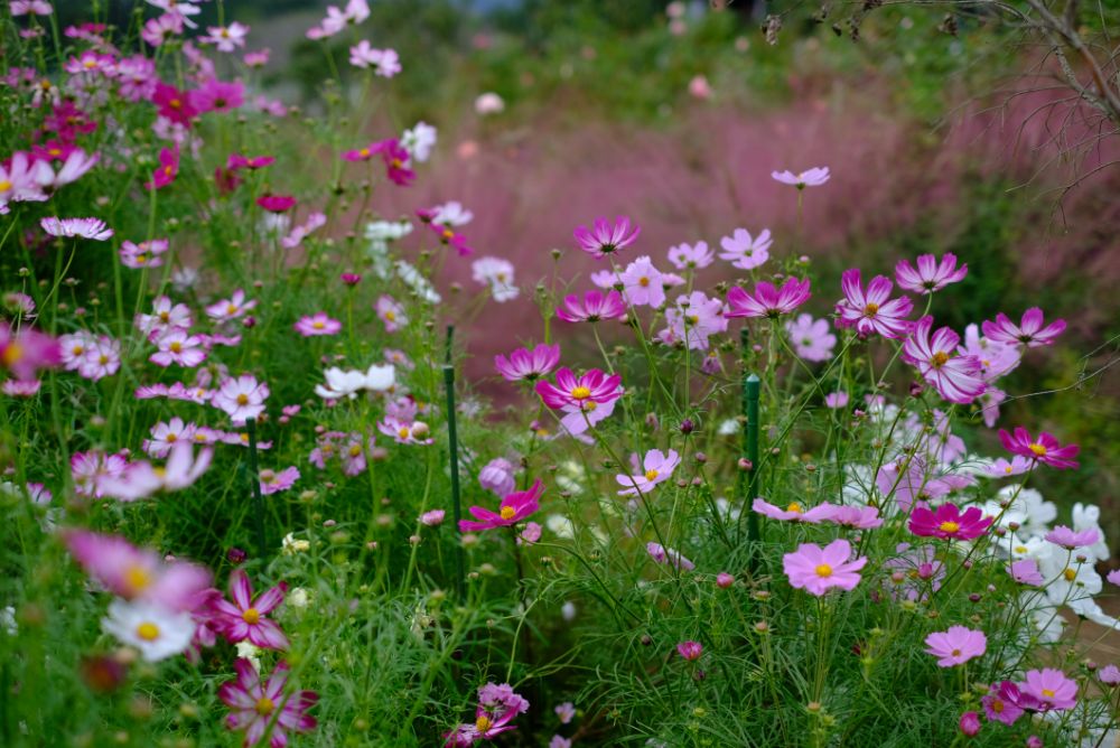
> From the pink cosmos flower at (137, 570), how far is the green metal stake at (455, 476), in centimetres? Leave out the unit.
45.0
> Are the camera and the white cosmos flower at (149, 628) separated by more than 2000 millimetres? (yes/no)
no
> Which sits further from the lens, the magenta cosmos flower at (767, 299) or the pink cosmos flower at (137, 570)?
magenta cosmos flower
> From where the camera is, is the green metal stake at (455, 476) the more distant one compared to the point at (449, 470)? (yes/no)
no
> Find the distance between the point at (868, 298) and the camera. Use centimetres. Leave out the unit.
121.6
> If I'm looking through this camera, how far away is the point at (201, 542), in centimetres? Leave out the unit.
154.7
